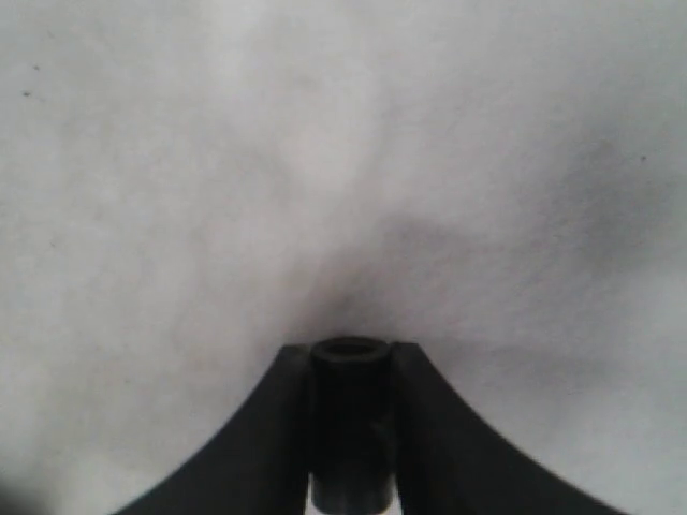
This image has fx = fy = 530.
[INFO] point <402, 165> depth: 11.6 cm.
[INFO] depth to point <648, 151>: 12.2 cm.
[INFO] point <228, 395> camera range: 11.8 cm.
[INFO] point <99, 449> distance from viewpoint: 11.6 cm.
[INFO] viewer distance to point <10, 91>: 10.4 cm.
